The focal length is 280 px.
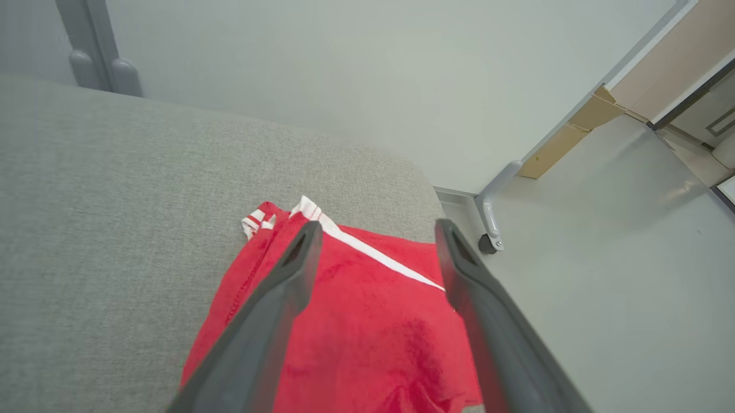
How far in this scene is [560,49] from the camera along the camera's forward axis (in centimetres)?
58.8

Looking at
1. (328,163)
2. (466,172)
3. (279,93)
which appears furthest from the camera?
(466,172)

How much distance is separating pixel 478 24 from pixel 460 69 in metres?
0.089

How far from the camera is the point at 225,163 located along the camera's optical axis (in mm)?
288

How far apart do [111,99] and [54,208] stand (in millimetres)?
150

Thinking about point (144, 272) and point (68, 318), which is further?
point (144, 272)

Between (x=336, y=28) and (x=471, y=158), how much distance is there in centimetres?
50.7

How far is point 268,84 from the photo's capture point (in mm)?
573

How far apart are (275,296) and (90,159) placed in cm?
27.3

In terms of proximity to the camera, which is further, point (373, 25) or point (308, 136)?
point (373, 25)

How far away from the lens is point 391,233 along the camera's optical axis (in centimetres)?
31.4

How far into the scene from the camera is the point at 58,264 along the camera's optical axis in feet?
0.589

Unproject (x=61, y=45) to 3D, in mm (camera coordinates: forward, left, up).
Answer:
(462, 536, 281)

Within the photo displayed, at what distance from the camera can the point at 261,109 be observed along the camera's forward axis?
0.614 m

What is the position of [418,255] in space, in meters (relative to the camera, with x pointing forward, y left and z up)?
(0.265, -0.048, -0.047)

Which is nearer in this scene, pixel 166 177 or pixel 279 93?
pixel 166 177

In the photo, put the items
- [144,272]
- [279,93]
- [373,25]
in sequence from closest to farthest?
[144,272]
[373,25]
[279,93]

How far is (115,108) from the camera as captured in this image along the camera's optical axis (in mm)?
282

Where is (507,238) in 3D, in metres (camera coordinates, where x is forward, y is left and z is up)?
(0.958, -0.479, -0.112)

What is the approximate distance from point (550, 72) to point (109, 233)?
80.8cm

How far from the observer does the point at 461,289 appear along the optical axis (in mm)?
82

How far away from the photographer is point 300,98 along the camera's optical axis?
1.989ft

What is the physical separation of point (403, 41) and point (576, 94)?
1.551 feet
